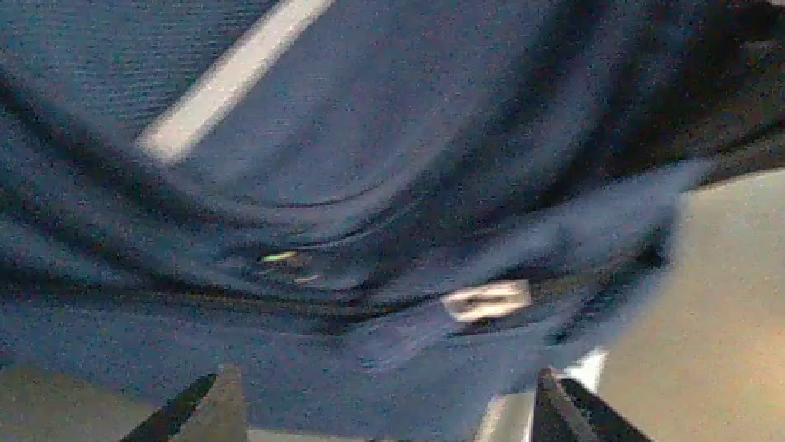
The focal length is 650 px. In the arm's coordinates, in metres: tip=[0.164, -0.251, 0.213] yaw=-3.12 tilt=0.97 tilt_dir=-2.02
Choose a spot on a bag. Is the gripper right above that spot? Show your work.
Bag: at (267, 83)
Spot straight below the gripper: (106, 426)
Gap right in the picture ≈ -0.001 m
Gap up in the picture ≈ 0.083 m
Picture right, in the arm's axes = (cos(yaw), sin(yaw)) = (cos(-3.12), sin(-3.12)) = (-1.000, -0.022)
Picture up, in the arm's axes = (-sin(yaw), cos(yaw)) = (0.022, -1.000)
Move = gap right * picture right + gap up * picture up = -0.001 * (-1.000, -0.022) + 0.083 * (0.022, -1.000) = (0.003, -0.083) m
New position = tip + move = (0.164, -0.251) + (0.003, -0.083) = (0.167, -0.334) m
Length of the move = sqrt(0.003^2 + (-0.083)^2) = 0.083 m
Lined up (within 0.02 m)? 0.083 >= 0.02, so no
